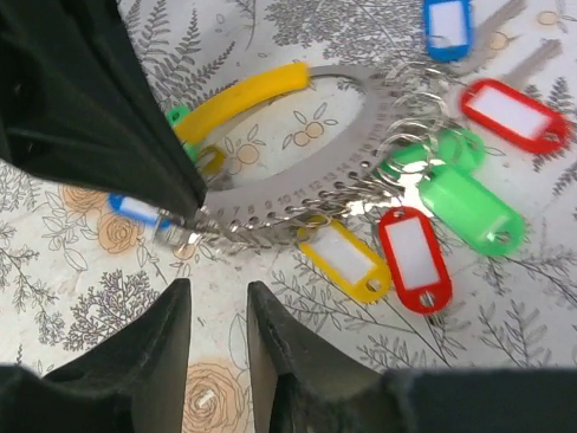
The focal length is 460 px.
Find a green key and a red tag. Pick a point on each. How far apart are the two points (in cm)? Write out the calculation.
Green key: at (480, 218), depth ≈ 19.2 cm
Red tag: at (504, 110), depth ≈ 20.6 cm
Gap across the image ≈ 5.2 cm
Depth gap = 20.6 − 19.2 = 1.4 cm
Total distance = √(gap across the image² + depth gap²) = √(5.2² + 1.4²) = 5.4 cm
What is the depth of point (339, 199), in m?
0.204
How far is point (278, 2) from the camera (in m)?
0.273
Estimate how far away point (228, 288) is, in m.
0.225
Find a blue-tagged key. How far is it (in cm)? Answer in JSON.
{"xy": [448, 31], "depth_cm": 22.6}
